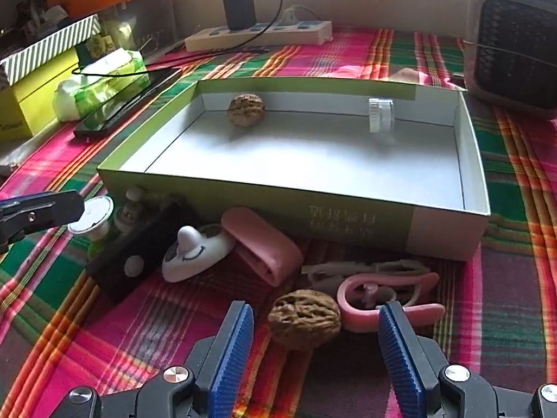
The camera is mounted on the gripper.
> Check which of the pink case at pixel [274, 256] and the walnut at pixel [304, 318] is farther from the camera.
The more distant is the pink case.
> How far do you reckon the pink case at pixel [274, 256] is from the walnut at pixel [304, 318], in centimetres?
The distance is about 3.7 centimetres.
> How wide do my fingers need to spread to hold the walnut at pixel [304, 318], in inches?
1.1 inches or so.
